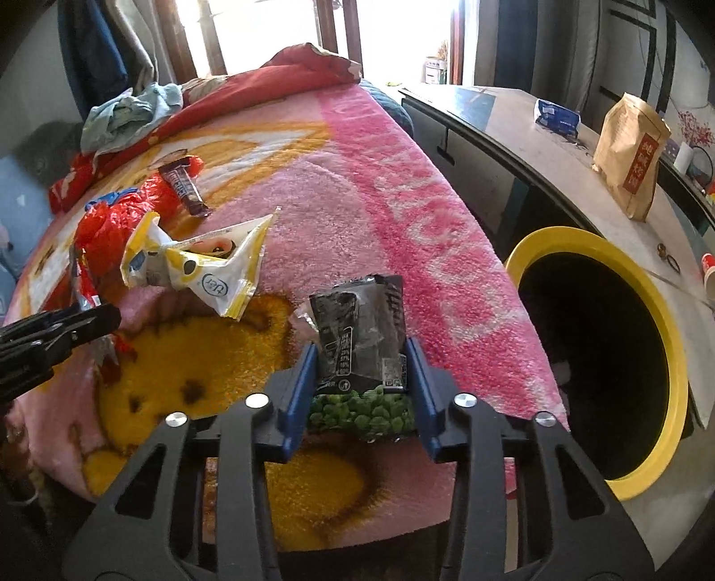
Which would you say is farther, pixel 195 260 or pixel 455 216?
pixel 455 216

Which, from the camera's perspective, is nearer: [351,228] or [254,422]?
[254,422]

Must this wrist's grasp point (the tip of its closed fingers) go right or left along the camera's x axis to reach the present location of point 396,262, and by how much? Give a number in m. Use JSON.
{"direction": "right", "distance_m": 0.021}

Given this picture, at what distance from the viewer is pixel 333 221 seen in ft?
0.584

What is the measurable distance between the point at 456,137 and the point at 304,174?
64.0 centimetres

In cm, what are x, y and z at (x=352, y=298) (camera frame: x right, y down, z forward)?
(-0.2, 0.6, 11.8)

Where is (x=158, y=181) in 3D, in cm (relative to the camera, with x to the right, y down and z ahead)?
(-18.6, -9.7, 19.6)

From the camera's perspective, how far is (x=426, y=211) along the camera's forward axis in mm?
177

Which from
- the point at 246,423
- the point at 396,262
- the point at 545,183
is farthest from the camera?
the point at 545,183

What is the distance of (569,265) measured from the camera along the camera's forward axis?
23.7 cm

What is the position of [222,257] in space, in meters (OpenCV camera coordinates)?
(-0.078, -0.016, 0.146)

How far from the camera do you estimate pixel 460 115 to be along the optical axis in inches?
24.89

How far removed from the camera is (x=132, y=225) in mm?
154

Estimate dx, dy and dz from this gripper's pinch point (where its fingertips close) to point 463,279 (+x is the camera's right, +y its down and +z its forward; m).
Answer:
(0.057, -0.039, 0.014)

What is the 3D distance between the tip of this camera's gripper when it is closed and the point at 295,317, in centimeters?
3.9

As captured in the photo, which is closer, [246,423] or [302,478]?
[246,423]

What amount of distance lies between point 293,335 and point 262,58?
1707mm

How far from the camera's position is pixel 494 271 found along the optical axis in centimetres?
14.4

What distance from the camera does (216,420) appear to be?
0.072 meters

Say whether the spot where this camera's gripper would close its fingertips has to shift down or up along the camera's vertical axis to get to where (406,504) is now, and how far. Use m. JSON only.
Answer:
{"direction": "down", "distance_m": 0.051}

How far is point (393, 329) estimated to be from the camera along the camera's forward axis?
0.367ft

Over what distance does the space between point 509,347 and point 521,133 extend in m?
0.721

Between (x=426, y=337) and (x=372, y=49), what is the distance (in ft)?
8.936

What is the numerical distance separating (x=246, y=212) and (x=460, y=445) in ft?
0.659

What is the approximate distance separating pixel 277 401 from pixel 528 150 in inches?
27.43

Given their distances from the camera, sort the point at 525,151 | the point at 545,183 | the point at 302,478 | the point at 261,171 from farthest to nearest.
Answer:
the point at 525,151
the point at 545,183
the point at 261,171
the point at 302,478

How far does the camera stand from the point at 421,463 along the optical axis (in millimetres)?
92
